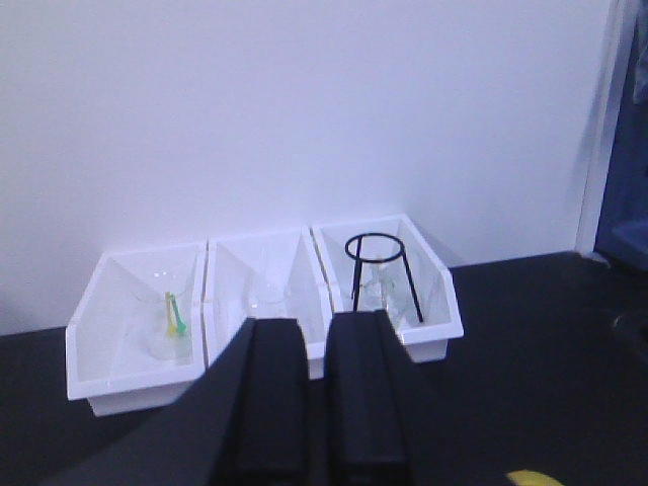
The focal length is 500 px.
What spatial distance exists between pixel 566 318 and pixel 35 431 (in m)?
0.709

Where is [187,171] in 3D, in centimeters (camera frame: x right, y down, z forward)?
(-18.4, -7.6, 71.9)

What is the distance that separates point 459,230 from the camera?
83.6 cm

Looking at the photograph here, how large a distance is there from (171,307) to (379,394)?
24.59 inches

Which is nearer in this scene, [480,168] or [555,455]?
[555,455]

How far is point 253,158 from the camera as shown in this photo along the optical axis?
72.7 centimetres

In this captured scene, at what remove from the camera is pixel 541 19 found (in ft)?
2.321

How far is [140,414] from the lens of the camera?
0.609m

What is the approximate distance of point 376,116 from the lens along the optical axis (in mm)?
730

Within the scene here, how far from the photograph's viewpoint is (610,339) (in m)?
0.676

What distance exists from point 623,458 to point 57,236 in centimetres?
75.1

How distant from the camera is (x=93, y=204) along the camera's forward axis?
2.347 ft

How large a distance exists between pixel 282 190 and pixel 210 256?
0.146m

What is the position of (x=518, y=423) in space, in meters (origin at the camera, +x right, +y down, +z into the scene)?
(0.225, 0.221, 0.562)

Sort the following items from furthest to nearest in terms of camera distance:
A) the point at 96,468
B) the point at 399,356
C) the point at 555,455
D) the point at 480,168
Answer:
1. the point at 480,168
2. the point at 555,455
3. the point at 399,356
4. the point at 96,468

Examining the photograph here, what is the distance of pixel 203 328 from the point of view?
597 mm

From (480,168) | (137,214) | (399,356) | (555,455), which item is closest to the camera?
(399,356)

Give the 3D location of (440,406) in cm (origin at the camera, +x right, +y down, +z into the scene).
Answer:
(2.0, 3.0, 8.3)

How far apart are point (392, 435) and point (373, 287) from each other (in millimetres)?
635

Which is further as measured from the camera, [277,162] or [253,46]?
[277,162]

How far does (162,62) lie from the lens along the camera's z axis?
65.1 cm

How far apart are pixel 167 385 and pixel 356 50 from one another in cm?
49.4

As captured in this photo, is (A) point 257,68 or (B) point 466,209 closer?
(A) point 257,68
